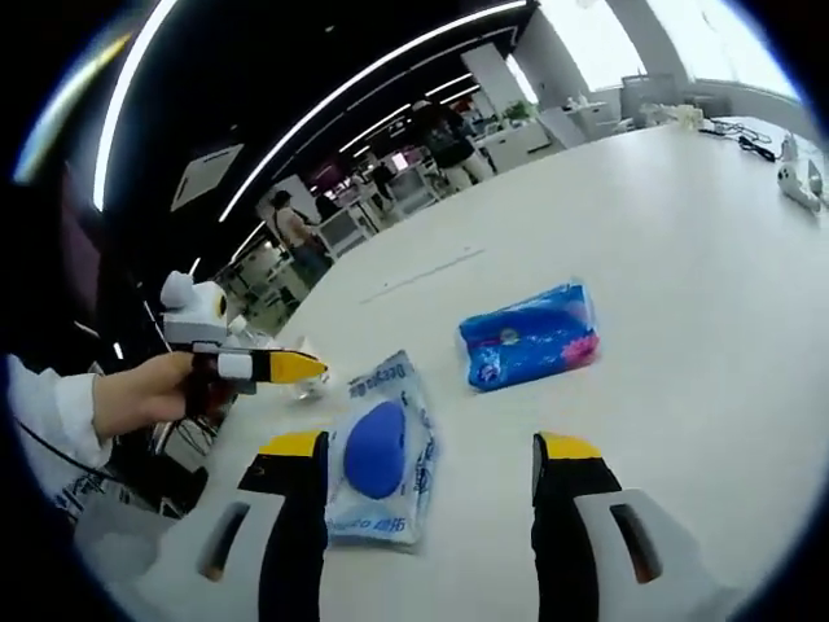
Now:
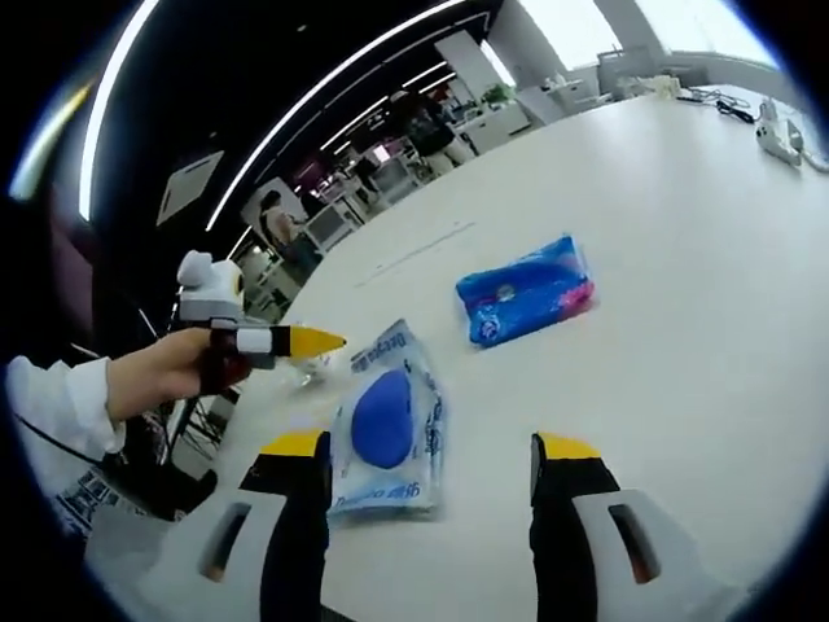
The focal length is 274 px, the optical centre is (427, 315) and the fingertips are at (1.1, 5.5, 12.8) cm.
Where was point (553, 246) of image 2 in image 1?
[562, 291]
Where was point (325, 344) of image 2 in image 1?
[310, 371]
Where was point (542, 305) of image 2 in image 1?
[544, 354]
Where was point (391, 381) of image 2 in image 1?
[387, 413]
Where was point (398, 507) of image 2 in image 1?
[382, 540]
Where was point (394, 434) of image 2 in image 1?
[385, 467]
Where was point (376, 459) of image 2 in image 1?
[365, 488]
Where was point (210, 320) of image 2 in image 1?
[192, 344]
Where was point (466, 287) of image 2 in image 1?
[469, 327]
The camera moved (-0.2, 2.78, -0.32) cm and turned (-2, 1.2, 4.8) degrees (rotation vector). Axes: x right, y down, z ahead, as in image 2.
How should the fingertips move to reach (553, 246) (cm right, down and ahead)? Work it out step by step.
Match in image 1: (562, 291)
Lens distortion: too large to triangulate
Depth ≈ 24.8 cm
Right of the camera ≈ 12.7 cm
Down from the camera ≈ -6.9 cm
Offset = (right, down, depth) - fingertips = (12.7, -6.9, 24.8) - (1.1, 5.5, 12.8) = (11.6, -12.4, 12.0) cm
Is that point where the fingertips would close? no
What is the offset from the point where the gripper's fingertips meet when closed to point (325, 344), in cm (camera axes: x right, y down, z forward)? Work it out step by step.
Match in image 1: (310, 371)
Lens distortion: too large to triangulate
Depth ≈ 22.4 cm
Right of the camera ≈ -8.7 cm
Down from the camera ≈ 2.4 cm
Offset = (right, down, depth) - fingertips = (-8.7, 2.4, 22.4) - (1.1, 5.5, 12.8) = (-9.8, -3.1, 9.6) cm
Is that point where the fingertips would close? no
